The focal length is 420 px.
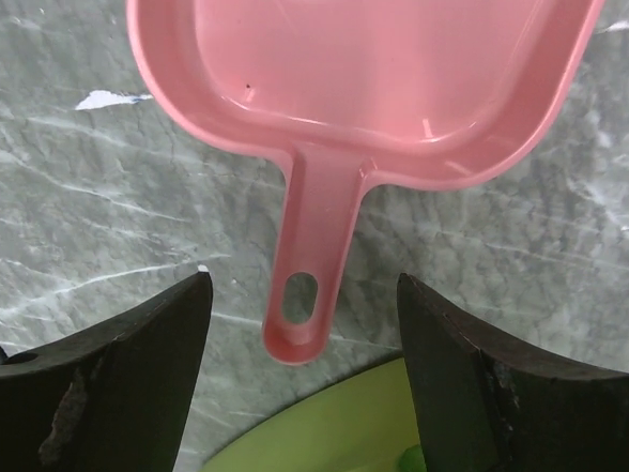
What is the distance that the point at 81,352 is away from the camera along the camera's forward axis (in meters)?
0.079

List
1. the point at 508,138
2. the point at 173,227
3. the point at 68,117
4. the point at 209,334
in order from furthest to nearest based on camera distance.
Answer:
1. the point at 209,334
2. the point at 173,227
3. the point at 68,117
4. the point at 508,138

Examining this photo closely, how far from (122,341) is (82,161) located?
0.126 metres

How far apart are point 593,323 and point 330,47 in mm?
187

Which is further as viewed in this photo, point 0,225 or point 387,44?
point 0,225

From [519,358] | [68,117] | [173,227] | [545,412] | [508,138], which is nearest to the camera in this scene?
[545,412]

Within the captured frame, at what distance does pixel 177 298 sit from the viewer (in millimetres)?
116

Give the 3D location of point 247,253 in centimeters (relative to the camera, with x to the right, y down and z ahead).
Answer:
(-3.2, 0.8, 20.1)

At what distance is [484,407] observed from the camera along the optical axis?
0.069 metres

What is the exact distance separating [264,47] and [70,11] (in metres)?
0.072

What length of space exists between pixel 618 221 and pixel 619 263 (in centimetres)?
2.4

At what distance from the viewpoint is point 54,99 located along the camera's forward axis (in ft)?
0.550

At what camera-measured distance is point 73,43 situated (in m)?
0.157

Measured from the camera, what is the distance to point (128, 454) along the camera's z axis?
8.7 centimetres

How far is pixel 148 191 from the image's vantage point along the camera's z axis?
18.7 cm

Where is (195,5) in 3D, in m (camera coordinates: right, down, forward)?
(-0.042, -0.080, 0.145)

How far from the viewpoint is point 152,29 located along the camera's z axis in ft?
0.425

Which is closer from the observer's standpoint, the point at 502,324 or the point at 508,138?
the point at 508,138

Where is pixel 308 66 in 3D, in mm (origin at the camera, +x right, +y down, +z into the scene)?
(-2, -63, 155)

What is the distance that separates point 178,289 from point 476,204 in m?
0.128

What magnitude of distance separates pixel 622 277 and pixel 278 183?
16.8 cm

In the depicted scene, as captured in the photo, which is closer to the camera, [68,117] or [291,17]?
[291,17]

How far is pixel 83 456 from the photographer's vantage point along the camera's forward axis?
2.83 inches
